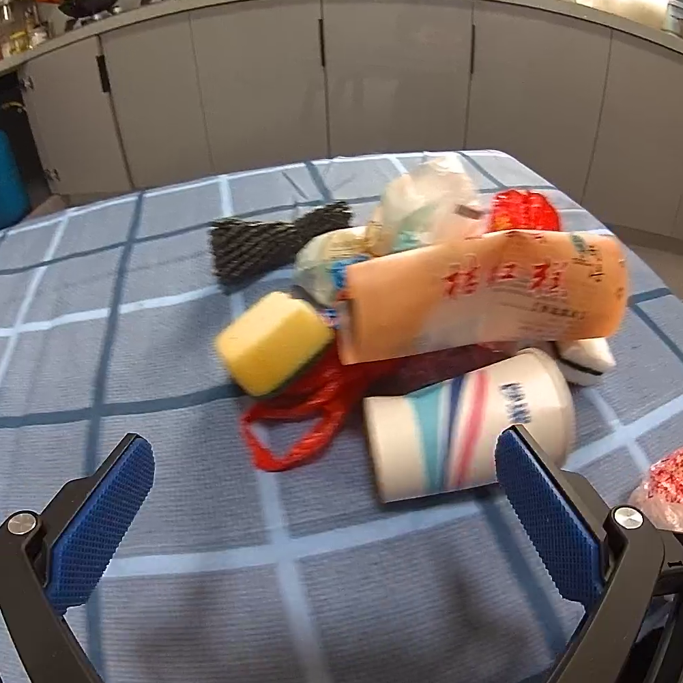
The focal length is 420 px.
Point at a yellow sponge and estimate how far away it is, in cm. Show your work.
Pixel: (268, 341)
Edge pixels: (230, 377), (313, 307)
Size in the image = √((313 - 230)² + (377 - 307)²) = 109 px
Real size ≈ 5.4 cm
Distance from the camera = focal length · real size / size in the image = 420 · 5.4 / 109 = 20.8 cm
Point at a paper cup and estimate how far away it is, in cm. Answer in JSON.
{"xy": [462, 420], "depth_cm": 16.6}
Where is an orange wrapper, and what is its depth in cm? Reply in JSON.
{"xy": [490, 297], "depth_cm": 19.1}
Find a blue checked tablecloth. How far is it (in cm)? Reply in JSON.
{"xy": [53, 344], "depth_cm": 28.8}
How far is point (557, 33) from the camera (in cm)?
83.7
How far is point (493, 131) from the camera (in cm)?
110.2
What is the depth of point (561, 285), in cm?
18.4
